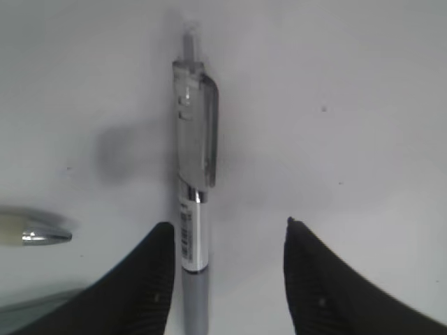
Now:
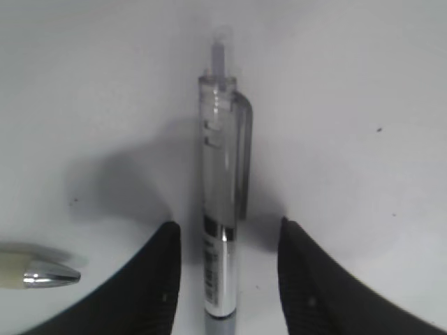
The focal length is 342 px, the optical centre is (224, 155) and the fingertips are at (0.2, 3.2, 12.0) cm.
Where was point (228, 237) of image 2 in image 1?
[200, 199]
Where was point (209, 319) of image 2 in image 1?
[185, 274]
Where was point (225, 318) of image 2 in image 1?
[200, 272]
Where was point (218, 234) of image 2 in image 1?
[192, 197]
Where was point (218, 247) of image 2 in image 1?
[192, 208]
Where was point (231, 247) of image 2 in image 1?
[204, 208]
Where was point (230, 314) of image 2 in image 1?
[203, 268]
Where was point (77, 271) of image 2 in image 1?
[69, 232]
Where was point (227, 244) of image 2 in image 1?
[200, 205]
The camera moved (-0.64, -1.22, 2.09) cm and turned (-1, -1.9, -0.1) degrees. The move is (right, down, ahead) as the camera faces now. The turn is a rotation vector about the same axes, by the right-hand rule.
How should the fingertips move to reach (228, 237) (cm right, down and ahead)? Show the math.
Same point in image 1: (200, 199)
Lens distortion: small
With the camera's turn undone = (200, 199) rotated by (1, 1.9, 0.1) degrees = (211, 193)
Disparity in y = 193 - 237 = -44 px
Pixels from centre = 193 - 155 = 38 px
Depth = (focal length × move down - pixels from centre × move ahead) / disparity = (342 × (-1.22) - 38 × 2.09) / (-44) = (-417.24 - 79.42) / (-44) = -496.66 / (-44) = 11.3 cm
Right of the camera = (x - centre x) × depth / focal length = (228 - 224) × 11.3 / 342 = 0.1 cm
Down from the camera = (y - centre y) × depth / focal length = (237 - 155) × 11.3 / 342 = 2.7 cm
Offset = (right, down, depth) - fingertips = (0.1, 2.7, 11.3) - (0.2, 3.2, 12.0) = (-0.1, -0.5, -0.7) cm
Between the fingers? yes
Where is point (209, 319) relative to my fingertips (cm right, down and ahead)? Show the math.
Same point in image 1: (185, 274)
Lens distortion: small
With the camera's turn undone = (185, 274) rotated by (1, 1.9, 0.1) degrees = (196, 267)
Disparity in y = 267 - 319 = -52 px
Pixels from centre = 267 - 155 = 112 px
Depth = (focal length × move down - pixels from centre × move ahead) / disparity = (342 × (-1.22) - 112 × 2.09) / (-52) = (-417.24 - 234.08) / (-52) = -651.32 / (-52) = 12.5 cm
Right of the camera = (x - centre x) × depth / focal length = (209 - 224) × 12.5 / 342 = -0.5 cm
Down from the camera = (y - centre y) × depth / focal length = (319 - 155) × 12.5 / 342 = 6.0 cm
Offset = (right, down, depth) - fingertips = (-0.5, 6.0, 12.5) - (0.2, 3.2, 12.0) = (-0.7, 2.8, 0.5) cm
Between the fingers? no
